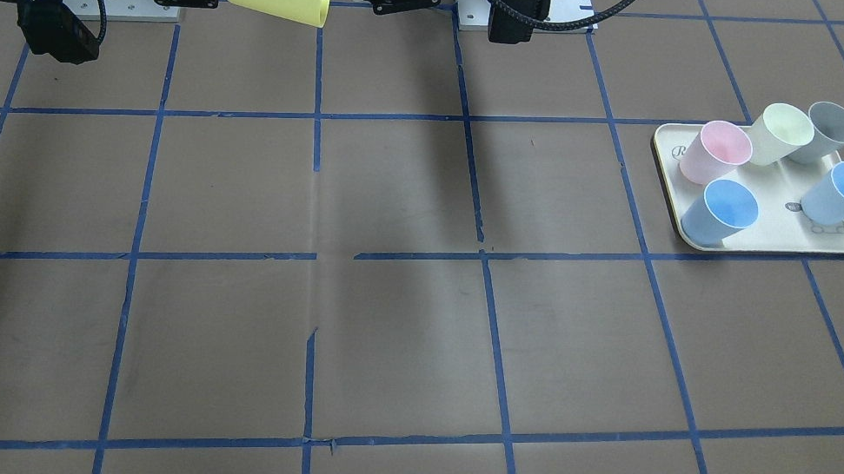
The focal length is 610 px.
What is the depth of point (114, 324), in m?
0.792
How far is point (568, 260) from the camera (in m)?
0.866
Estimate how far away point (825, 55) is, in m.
1.085
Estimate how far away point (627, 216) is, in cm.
90.6
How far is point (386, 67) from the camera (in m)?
1.029
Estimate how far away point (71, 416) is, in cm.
73.6
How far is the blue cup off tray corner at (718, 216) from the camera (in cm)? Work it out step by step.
Actual size ≈ 10.5 cm
Opposite edges: (690, 243), (745, 188)
Size in the image = sqrt((745 - 690)^2 + (243 - 188)^2) = 78 px
Depth = focal length * actual size / size in the image = 610 * 10.5 / 78 = 82.1 cm
